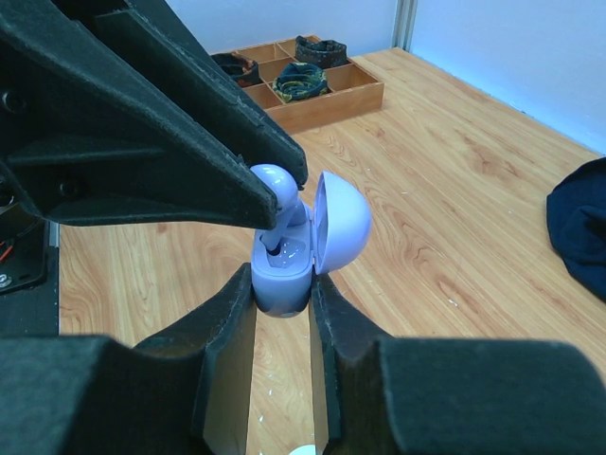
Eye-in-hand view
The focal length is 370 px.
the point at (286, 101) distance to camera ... 568 mm.
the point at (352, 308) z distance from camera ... 99 mm.
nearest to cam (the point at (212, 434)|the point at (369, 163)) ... The point at (212, 434).
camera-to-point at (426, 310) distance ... 350 mm.
